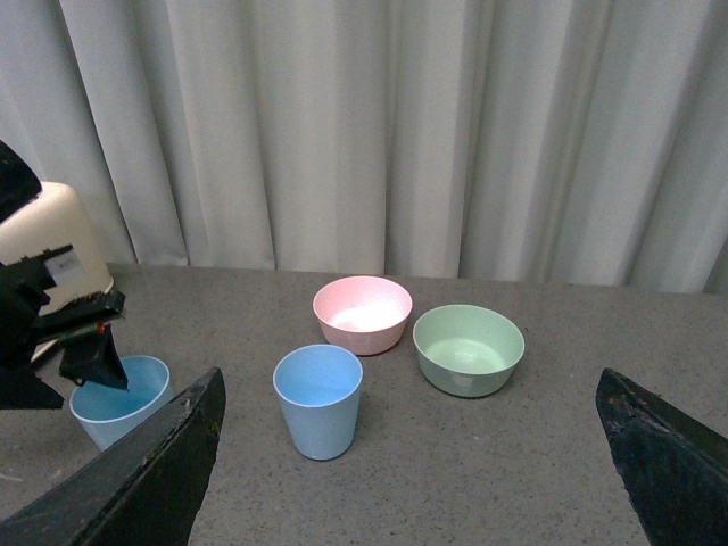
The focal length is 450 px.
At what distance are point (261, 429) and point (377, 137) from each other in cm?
38.5

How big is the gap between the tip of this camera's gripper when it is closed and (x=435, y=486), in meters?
0.328

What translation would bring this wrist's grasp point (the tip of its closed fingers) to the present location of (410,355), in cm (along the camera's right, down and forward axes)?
(4.5, 6.8, 43.1)

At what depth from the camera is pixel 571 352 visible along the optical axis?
536mm

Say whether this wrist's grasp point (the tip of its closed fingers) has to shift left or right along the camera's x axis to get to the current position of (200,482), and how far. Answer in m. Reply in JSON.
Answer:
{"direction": "left", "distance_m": 0.040}

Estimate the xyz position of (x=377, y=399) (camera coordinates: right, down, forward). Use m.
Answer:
(0.013, 0.126, 0.472)

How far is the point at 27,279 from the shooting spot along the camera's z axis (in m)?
0.319

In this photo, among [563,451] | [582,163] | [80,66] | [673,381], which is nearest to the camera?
[563,451]

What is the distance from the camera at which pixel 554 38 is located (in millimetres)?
520

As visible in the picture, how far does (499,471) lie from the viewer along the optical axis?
0.397 m

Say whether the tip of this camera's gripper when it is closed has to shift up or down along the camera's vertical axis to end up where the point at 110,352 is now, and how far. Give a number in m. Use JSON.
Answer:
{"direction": "down", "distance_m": 0.035}

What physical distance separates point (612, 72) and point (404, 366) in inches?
17.69

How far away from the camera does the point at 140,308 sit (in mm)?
620

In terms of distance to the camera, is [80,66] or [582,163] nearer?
[80,66]

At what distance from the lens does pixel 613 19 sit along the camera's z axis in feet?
1.753

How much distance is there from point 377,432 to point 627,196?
46.6 centimetres

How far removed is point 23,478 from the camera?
39.7 cm

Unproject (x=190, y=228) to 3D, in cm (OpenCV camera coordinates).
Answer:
(-26.8, -7.8, 69.5)

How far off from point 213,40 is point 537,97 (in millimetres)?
397

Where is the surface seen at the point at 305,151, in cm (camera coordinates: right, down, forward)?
(-7.9, -17.0, 60.8)

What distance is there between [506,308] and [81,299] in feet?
1.622

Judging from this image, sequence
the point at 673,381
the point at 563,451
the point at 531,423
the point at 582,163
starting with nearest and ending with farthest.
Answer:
the point at 563,451
the point at 531,423
the point at 673,381
the point at 582,163

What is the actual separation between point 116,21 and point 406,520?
2.012 feet

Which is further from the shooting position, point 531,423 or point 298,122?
point 298,122

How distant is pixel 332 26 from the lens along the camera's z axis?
20.36 inches

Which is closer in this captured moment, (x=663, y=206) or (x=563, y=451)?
(x=563, y=451)

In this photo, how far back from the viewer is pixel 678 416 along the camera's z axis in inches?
3.20
